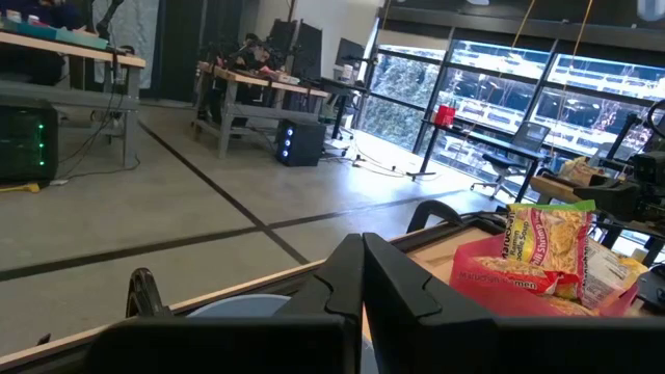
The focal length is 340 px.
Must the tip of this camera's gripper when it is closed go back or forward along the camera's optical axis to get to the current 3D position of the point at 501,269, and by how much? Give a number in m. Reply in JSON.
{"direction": "forward", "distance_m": 0.314}

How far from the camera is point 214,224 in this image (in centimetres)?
220.7

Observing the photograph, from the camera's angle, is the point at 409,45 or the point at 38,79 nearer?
the point at 38,79

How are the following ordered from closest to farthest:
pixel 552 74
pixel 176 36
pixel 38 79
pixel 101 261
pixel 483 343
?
pixel 483 343 → pixel 101 261 → pixel 38 79 → pixel 552 74 → pixel 176 36

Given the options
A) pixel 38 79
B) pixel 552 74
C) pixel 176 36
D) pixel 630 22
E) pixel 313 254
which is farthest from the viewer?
pixel 176 36

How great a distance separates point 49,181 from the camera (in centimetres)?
214.2

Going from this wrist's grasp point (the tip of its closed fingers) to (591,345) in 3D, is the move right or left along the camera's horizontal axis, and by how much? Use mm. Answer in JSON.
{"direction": "right", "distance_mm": 18}

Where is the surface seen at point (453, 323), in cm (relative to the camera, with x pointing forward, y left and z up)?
(4.7, -1.7, -1.9)

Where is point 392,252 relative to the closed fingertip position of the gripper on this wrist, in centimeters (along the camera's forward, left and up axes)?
(-2.0, -0.5, 0.2)

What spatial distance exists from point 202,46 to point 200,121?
1.87 m

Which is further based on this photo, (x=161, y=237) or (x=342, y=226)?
(x=342, y=226)

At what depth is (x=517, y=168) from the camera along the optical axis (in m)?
3.98

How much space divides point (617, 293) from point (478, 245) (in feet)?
0.70

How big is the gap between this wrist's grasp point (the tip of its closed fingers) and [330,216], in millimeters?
2669

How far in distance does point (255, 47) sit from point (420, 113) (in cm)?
260.3

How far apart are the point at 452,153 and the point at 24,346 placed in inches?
180.81

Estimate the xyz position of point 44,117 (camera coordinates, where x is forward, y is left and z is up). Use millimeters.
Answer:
(1990, 1737, 433)

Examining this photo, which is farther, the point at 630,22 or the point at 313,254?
the point at 630,22

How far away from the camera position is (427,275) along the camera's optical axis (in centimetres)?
7.5

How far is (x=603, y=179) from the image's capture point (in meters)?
0.61

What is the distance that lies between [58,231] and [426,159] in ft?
13.03

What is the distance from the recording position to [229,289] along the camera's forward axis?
0.35 metres

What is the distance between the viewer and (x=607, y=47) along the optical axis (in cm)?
357.8

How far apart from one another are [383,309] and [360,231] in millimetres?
2587

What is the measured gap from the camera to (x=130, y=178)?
99.84 inches

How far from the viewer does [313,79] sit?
4.03m

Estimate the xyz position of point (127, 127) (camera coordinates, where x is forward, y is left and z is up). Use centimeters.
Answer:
(257.7, 160.0, 48.6)
